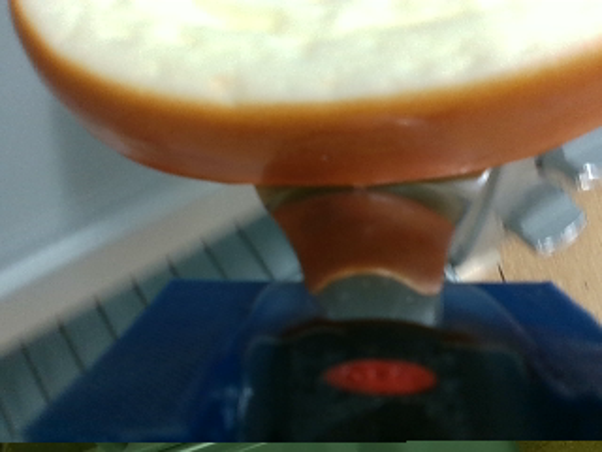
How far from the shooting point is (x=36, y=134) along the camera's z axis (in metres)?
0.164

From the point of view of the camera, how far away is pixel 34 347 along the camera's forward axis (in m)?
0.252

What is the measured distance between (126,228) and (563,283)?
334mm

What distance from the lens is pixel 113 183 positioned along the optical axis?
0.158 metres

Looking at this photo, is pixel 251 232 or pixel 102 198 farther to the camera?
pixel 251 232

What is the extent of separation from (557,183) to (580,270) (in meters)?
0.145

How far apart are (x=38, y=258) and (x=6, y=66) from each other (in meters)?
0.063

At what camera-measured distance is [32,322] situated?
0.161m

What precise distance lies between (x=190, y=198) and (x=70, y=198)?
32 mm

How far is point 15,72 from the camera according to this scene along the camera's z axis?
17.2cm

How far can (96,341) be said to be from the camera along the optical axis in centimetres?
25.4

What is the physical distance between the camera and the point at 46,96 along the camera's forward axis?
169 mm

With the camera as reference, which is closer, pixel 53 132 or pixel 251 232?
pixel 53 132

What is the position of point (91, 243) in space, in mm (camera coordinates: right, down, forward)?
(-60, 5, 158)

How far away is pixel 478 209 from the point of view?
277 mm

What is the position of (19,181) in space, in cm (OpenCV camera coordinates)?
(-7.9, -1.2, 15.8)

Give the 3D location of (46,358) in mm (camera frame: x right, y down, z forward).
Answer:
(-114, 58, 250)

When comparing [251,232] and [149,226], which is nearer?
[149,226]

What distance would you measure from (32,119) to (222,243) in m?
0.141

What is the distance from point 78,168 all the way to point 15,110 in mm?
28

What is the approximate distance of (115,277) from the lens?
0.546ft
